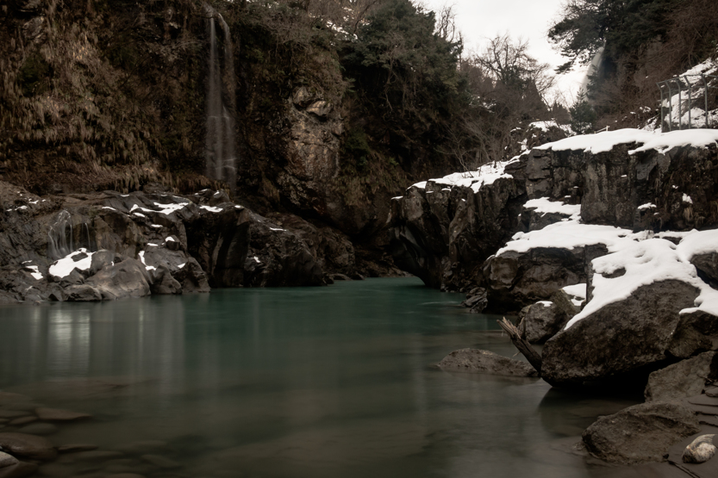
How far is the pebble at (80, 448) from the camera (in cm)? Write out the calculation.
Opposite edges: (57, 449), (97, 446)
Physical size ≈ 31.4 cm
Size in the image = sqrt((97 - 57)^2 + (449 - 446)^2) = 40 px
Focal length ≈ 630 px
Depth = focal length * physical size / size in the image = 630 * 31.4 / 40 = 494.6 cm
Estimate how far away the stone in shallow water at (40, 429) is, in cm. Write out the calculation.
Opposite edges: (19, 428), (56, 428)
Physical size ≈ 31.7 cm
Size in the image = 56 - 19 = 37 px
Depth = focal length * physical size / size in the image = 630 * 31.7 / 37 = 539.8 cm
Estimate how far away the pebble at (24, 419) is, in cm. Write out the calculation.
Opposite edges: (9, 423), (37, 417)
Physical size ≈ 25.2 cm
Size in the image = sqrt((37 - 9)^2 + (423 - 417)^2) = 29 px
Depth = focal length * physical size / size in the image = 630 * 25.2 / 29 = 547.4 cm
